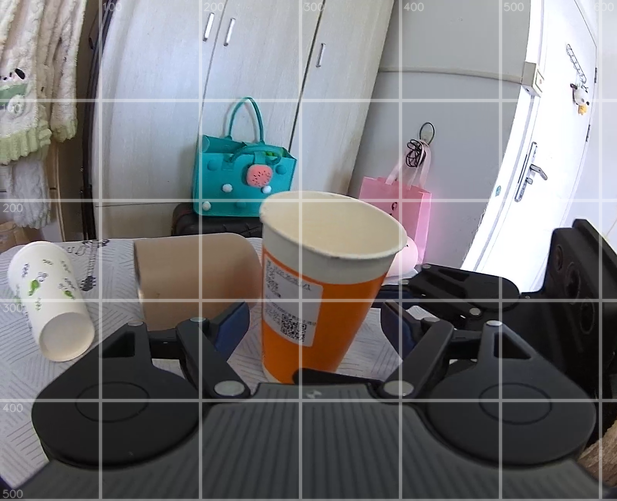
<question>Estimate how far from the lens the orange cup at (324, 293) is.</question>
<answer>The orange cup at (324, 293) sits about 13.6 cm away.</answer>
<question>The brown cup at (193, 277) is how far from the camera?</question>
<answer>The camera is 19.9 cm from the brown cup at (193, 277).</answer>
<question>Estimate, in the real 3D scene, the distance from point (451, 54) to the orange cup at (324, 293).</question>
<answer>106.8 cm</answer>
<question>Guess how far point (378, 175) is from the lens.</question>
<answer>Roughly 116.2 cm.</answer>
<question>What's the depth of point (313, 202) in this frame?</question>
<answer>I'd say 17.4 cm.</answer>
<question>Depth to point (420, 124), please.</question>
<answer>Point (420, 124) sits about 95.6 cm away.</answer>
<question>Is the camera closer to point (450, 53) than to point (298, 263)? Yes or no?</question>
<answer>no</answer>
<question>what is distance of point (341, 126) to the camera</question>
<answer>Maybe 112.1 cm.</answer>
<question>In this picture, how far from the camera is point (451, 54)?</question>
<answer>About 78.7 cm from the camera.</answer>
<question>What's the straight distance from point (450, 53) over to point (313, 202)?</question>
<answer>Estimated: 102.3 cm.</answer>
